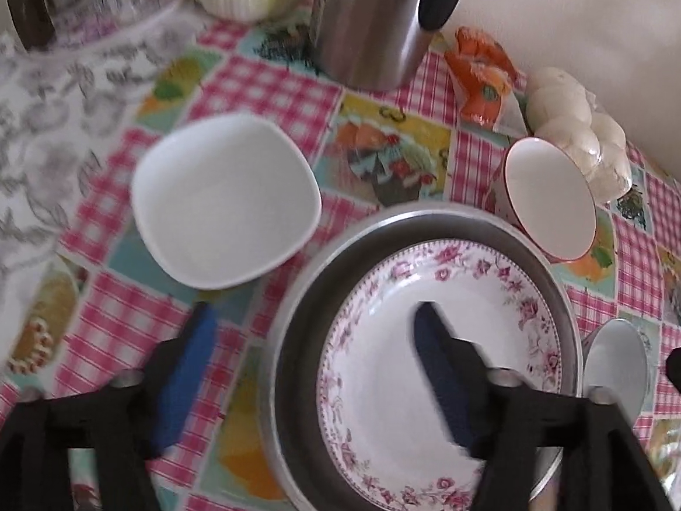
Can I get the width of the white bowl in centimeters?
11.1

Between the flowered plate @ (383,383) and the steel pan @ (299,339), how far is it in centimeters?
7.1

